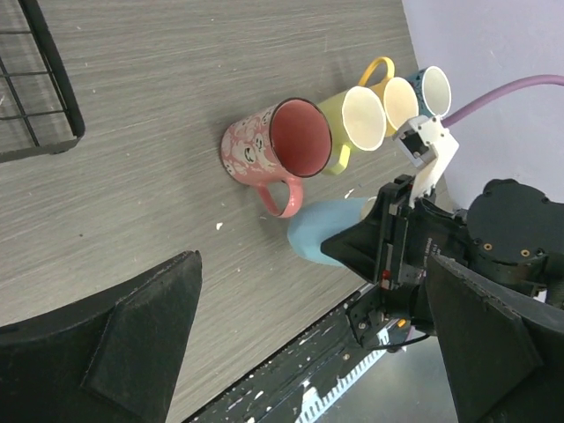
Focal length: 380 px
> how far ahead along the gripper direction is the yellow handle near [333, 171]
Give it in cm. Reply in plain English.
The along-axis distance from the fingertips to the yellow handle near [333, 171] works out to 26.8 cm.
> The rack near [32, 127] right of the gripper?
no
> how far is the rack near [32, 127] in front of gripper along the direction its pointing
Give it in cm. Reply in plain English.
Along the gripper's pointing direction, the rack near [32, 127] lies ahead of the fingertips by 20.8 cm.
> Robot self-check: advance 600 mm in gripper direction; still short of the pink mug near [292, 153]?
no
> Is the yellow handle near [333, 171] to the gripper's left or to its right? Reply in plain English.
Relative to the gripper, the yellow handle near [333, 171] is on the right.
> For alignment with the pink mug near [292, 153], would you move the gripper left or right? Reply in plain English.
The pink mug near [292, 153] is positioned to the gripper's left.
